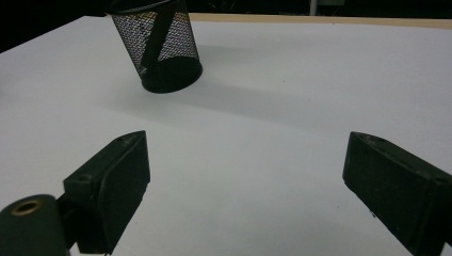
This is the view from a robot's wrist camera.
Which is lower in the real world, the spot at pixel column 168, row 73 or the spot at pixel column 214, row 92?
The spot at pixel column 214, row 92.

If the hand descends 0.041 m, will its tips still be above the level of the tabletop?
Yes.

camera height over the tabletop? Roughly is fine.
0.16 m.

